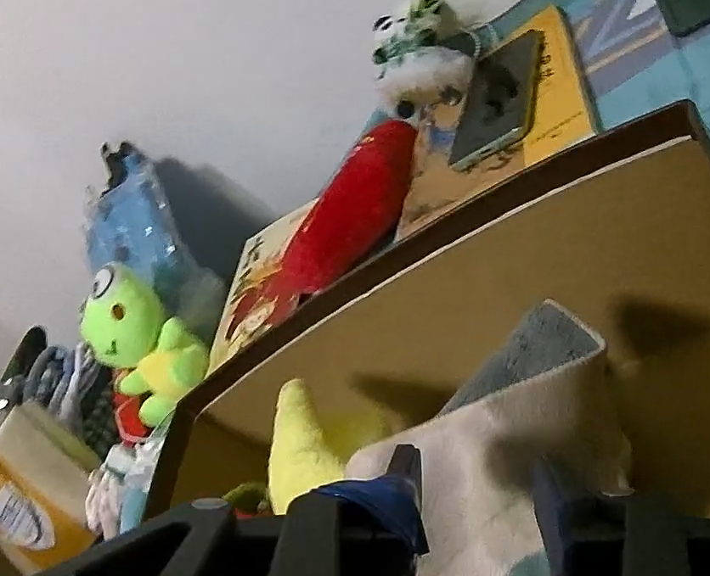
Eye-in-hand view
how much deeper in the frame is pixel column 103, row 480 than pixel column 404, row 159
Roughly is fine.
Around 10 cm.
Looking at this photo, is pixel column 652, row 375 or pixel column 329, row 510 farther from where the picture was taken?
Pixel column 652, row 375.
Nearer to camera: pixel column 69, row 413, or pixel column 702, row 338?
Pixel column 702, row 338.
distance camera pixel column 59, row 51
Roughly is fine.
Around 69 cm.
